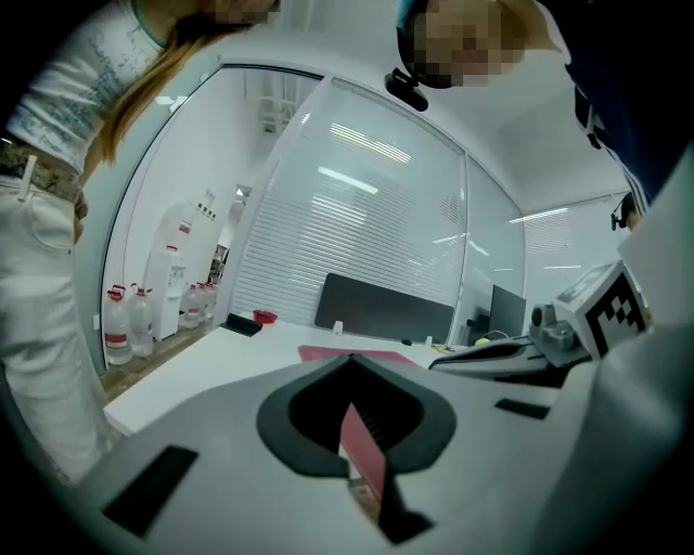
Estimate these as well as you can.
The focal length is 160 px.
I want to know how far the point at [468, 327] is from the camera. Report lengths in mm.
970 millimetres.
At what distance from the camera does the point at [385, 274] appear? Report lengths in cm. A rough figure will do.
79 centimetres.
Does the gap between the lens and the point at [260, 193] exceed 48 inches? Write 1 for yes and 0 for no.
0
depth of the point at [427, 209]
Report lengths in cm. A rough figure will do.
89 centimetres.
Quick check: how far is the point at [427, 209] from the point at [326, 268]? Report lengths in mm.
702 millimetres.
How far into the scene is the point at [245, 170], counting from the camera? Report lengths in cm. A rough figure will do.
217 centimetres.
